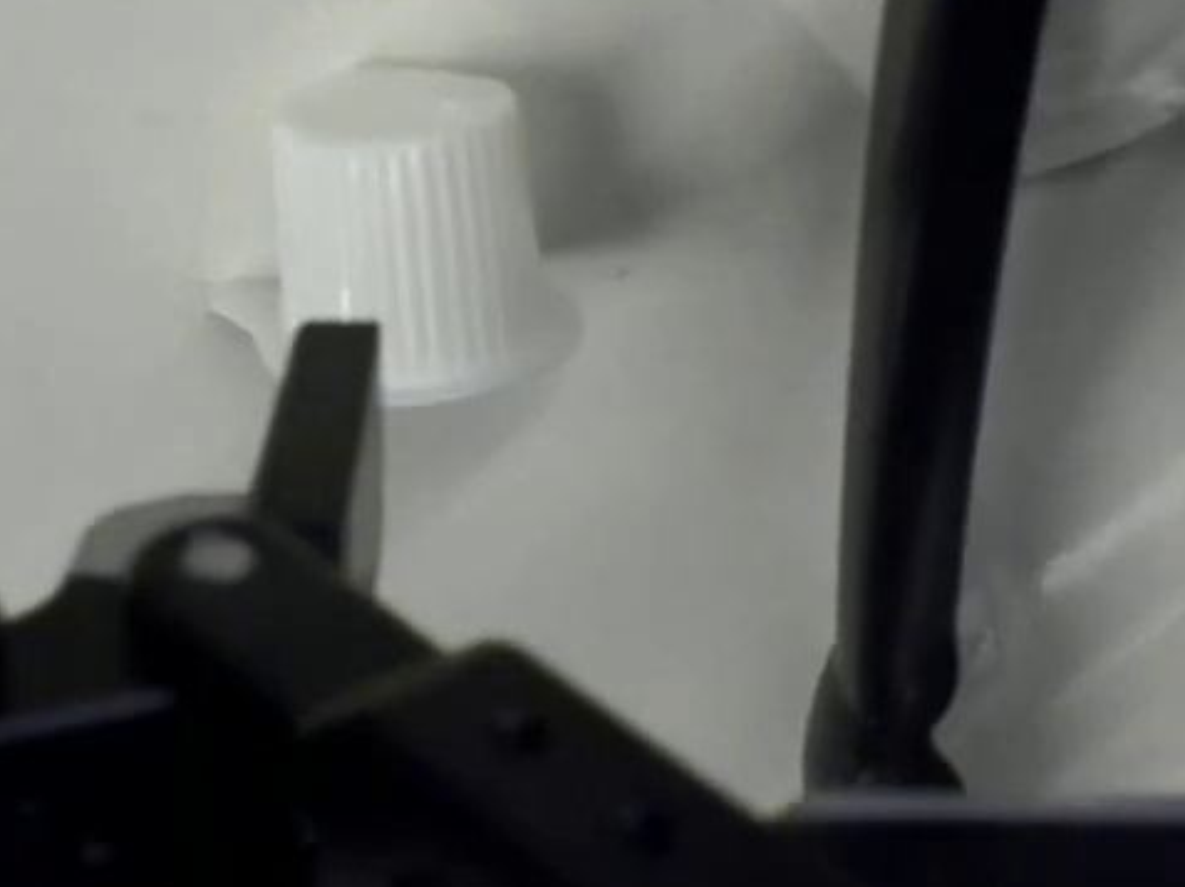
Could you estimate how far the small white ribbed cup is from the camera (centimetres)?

18.9 cm

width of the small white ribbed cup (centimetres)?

2.8 cm

